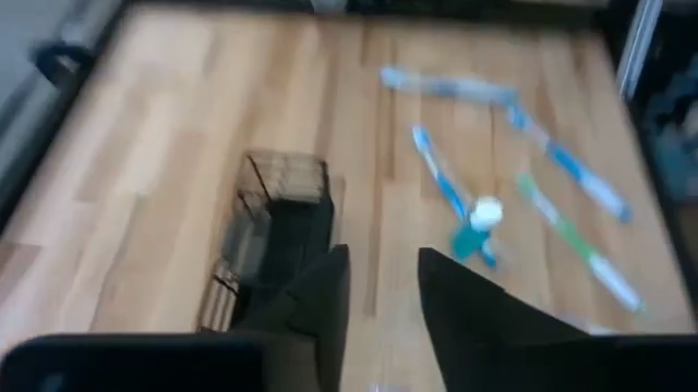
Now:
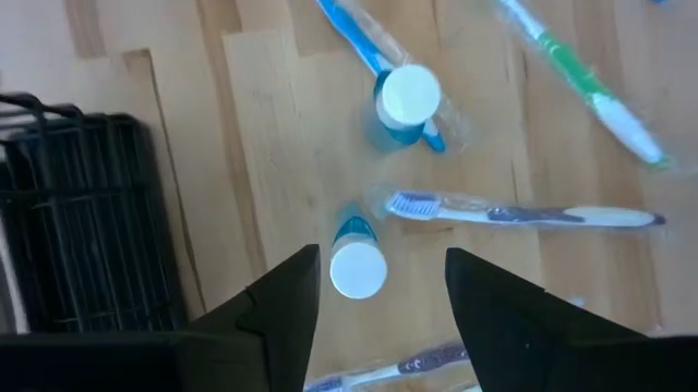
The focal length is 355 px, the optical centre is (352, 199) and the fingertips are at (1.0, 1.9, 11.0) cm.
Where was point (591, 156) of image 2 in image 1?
[591, 296]
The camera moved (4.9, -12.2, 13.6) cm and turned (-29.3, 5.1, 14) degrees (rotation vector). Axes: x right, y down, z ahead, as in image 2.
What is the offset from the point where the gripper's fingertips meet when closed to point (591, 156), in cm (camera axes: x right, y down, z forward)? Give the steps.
Match in image 1: (591, 296)
Lens distortion: small
Without the rotation = (591, 296) rotated by (29.3, -5.1, -14) degrees = (548, 55)
Parallax in y = 55 - 156 = -101 px
Pixels from centre = 55 - 199 = -144 px
Depth = (focal length · move down - pixels from centre · move ahead) / parallax = (355 · (-12.2) - (-144) · 13.6) / (-101) = (-4331 - (-1958.4)) / (-101) = -2372.6 / (-101) = 23.5 cm
Right of the camera ≈ 16.1 cm
Down from the camera ≈ -2.9 cm
From the fingertips = (right, down, depth) - fingertips = (16.1, -2.9, 23.5) - (1.0, 1.9, 11.0) = (15.1, -4.8, 12.5) cm
Is that point where the fingertips would close? no
